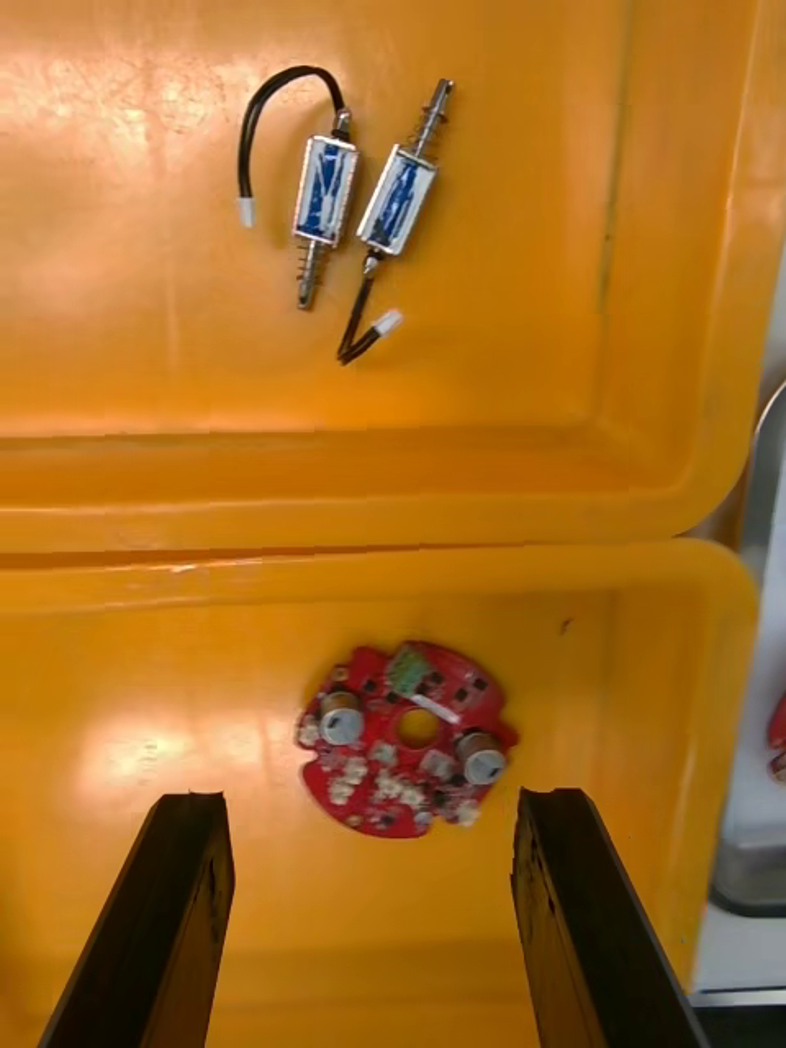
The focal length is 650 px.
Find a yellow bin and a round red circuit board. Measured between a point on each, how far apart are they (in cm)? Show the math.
Yellow bin: at (639, 682), depth ≈ 24.8 cm
Round red circuit board: at (364, 765), depth ≈ 27.0 cm
Difference across the image ≈ 11.4 cm
Depth difference = 27.0 - 24.8 = 2.2 cm
Distance = √(difference across the image² + depth difference²) = √(11.4² + 2.2²) = 11.6 cm
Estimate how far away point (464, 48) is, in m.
0.201
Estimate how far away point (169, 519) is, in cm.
18.2
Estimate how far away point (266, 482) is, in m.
0.196
